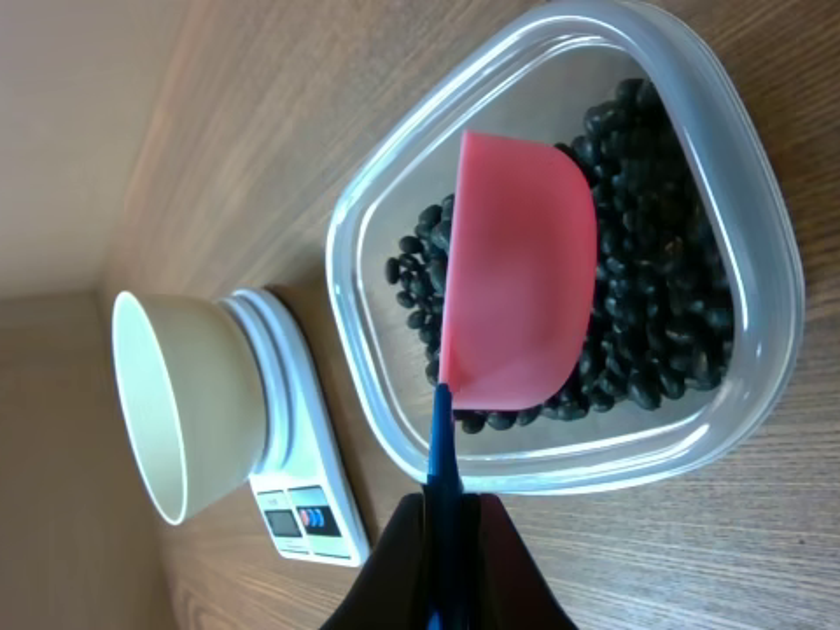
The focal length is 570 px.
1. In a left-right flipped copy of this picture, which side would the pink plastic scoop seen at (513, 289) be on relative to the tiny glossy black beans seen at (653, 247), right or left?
Right
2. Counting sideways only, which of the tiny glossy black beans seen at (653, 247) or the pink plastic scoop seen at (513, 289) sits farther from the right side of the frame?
The pink plastic scoop
